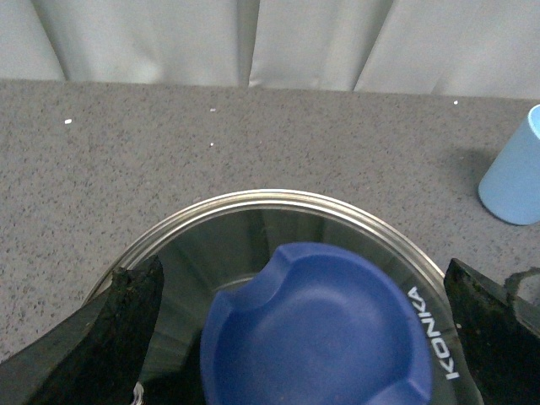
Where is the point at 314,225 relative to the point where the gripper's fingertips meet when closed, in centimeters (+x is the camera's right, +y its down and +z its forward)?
(1.2, -0.9, 6.7)

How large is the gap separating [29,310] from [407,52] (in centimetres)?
40.5

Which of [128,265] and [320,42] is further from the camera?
[320,42]

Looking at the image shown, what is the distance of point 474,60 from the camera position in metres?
0.38

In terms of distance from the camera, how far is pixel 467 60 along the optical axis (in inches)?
15.05

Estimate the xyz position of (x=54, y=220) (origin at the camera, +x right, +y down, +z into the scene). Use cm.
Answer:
(-16.4, 1.0, 25.4)

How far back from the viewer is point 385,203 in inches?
11.77

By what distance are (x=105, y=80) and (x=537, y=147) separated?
410mm

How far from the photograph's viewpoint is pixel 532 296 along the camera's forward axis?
258 mm

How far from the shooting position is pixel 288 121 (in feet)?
1.16

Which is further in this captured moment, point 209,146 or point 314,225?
point 209,146

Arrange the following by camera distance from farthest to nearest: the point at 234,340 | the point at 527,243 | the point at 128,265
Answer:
the point at 527,243
the point at 128,265
the point at 234,340

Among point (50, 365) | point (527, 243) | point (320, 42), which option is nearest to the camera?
point (50, 365)

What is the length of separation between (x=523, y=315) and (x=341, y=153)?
26.9 cm

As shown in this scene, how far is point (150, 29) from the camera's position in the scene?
1.050 ft

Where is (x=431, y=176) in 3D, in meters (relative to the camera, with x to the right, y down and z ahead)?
(0.157, -0.030, 0.326)

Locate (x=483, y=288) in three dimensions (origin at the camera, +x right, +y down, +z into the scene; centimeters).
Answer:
(5.4, 2.0, 8.4)

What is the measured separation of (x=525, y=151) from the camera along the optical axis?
258mm

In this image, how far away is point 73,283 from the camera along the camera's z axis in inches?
8.91

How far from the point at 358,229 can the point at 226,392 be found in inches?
4.03

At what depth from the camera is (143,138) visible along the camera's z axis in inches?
12.43

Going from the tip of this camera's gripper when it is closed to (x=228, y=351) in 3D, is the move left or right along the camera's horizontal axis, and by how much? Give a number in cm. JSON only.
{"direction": "left", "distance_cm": 2.1}

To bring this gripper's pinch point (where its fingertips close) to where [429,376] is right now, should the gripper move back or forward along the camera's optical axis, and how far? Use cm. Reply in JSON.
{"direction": "back", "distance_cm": 2.0}

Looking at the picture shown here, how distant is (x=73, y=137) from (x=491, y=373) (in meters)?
0.34

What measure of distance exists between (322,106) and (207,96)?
127mm

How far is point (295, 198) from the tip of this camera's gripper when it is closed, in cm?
7.2

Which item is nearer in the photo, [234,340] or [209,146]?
[234,340]
